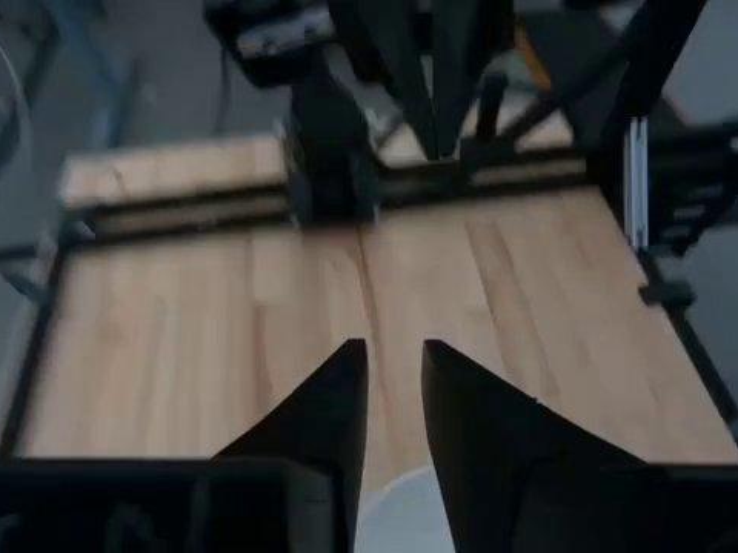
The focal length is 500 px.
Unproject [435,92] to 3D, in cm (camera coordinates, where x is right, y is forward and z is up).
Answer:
(2.5, 18.9, 6.9)

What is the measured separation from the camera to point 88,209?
70.6 centimetres

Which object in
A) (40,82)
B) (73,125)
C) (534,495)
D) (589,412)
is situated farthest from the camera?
(40,82)

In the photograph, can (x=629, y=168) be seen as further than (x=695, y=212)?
No

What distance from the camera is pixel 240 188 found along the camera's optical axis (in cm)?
71.4

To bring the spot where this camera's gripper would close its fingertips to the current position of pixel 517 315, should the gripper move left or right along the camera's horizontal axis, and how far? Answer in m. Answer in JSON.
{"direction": "right", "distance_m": 0.167}

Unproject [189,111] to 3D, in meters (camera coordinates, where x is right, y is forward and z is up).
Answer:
(-0.841, 2.313, 0.774)

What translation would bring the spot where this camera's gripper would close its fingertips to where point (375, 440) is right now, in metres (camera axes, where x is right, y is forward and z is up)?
(-0.001, 0.399, -0.148)

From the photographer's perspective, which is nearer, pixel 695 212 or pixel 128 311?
pixel 128 311

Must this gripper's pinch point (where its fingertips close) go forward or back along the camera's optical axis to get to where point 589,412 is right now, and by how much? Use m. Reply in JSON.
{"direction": "forward", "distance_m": 0.411}

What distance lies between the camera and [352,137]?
58.4 centimetres

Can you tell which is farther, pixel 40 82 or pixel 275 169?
pixel 40 82

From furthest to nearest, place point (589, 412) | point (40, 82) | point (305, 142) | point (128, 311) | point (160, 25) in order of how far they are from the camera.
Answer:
point (160, 25)
point (40, 82)
point (128, 311)
point (305, 142)
point (589, 412)

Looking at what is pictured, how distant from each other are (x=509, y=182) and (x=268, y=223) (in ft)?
1.12

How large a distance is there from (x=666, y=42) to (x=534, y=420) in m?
0.60

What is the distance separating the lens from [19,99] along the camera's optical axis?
2452 millimetres

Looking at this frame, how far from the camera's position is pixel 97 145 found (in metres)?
2.17

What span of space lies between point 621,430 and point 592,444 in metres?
0.52

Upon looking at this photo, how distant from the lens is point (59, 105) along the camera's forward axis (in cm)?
240.4

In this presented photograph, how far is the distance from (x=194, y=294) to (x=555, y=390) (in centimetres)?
43.9

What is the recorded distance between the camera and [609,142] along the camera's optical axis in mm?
646

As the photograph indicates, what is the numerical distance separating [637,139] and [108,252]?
27.54 inches

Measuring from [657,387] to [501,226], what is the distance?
0.26 m

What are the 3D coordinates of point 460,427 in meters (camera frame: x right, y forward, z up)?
(0.015, 0.079, -0.024)

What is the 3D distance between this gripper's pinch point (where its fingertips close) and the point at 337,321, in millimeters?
484

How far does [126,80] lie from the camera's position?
8.054ft

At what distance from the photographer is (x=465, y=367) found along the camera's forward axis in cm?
8.9
